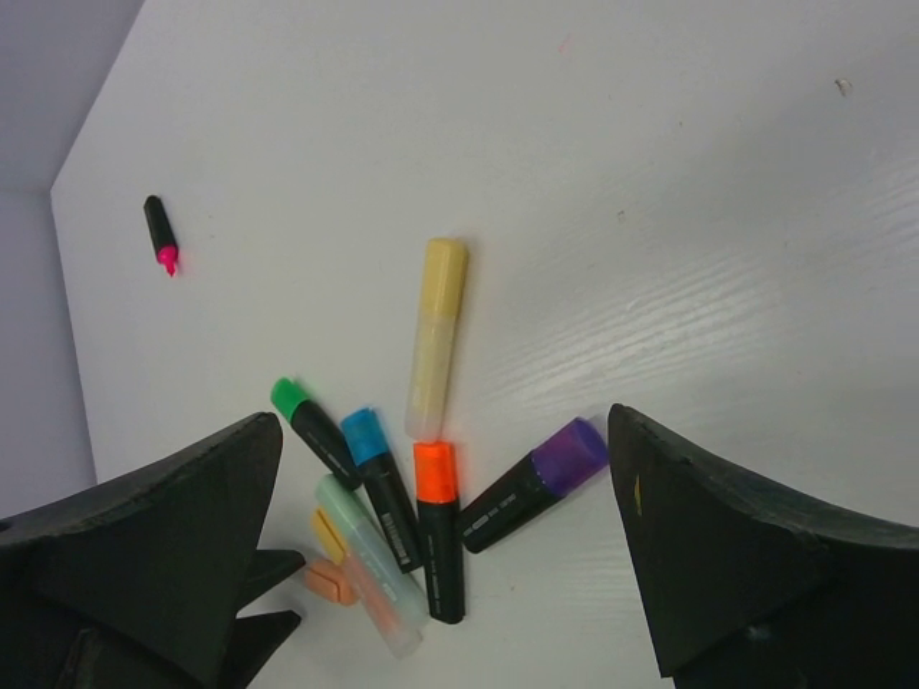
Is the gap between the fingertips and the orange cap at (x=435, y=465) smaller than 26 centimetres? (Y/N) Y.
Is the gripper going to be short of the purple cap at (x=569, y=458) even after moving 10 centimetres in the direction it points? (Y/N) N.
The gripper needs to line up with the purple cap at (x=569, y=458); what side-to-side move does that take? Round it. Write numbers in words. Right by five centimetres.
